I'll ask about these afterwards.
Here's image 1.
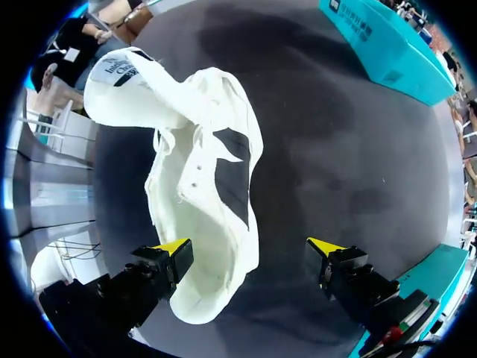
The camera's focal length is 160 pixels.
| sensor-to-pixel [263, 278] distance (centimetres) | 19.9 |
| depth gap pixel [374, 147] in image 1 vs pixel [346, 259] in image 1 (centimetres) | 13.0 |
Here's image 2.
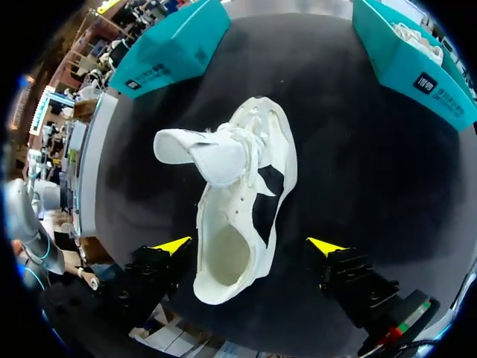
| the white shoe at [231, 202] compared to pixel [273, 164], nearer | white shoe at [231, 202] |
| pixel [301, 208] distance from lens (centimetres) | 23.0 |
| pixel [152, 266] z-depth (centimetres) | 6.1 |
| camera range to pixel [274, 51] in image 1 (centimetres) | 21.4 |
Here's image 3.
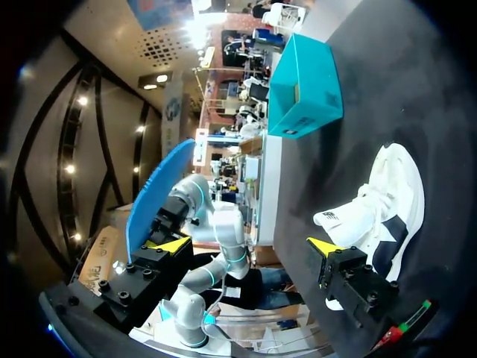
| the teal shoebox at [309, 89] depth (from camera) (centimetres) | 32.9 |
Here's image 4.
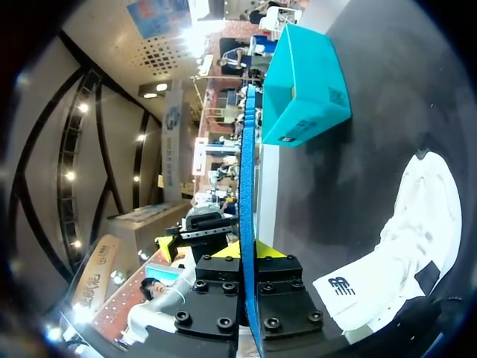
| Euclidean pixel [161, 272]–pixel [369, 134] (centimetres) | 170.5 |
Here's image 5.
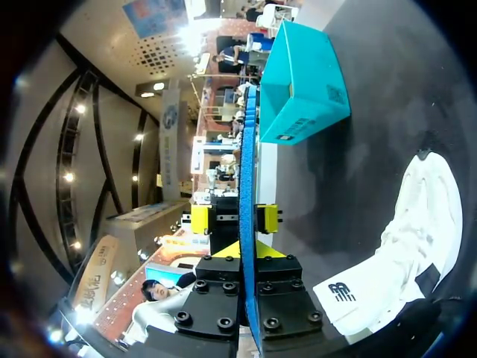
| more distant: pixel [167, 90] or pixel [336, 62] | pixel [167, 90] |
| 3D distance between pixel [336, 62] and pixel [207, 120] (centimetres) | 668.6 |
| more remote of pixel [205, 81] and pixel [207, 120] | pixel [207, 120] |
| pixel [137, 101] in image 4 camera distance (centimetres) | 509.9 |
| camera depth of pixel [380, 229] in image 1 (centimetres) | 18.3 |
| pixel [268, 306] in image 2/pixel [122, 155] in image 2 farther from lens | pixel [122, 155] in image 2 |
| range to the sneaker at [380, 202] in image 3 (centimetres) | 15.6 |
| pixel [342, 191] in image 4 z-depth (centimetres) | 31.3 |
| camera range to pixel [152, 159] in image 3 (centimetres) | 644.3 |
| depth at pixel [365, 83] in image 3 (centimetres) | 23.8 |
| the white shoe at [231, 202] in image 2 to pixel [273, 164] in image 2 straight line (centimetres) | 7.2 |
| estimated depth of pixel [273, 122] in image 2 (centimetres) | 20.2 |
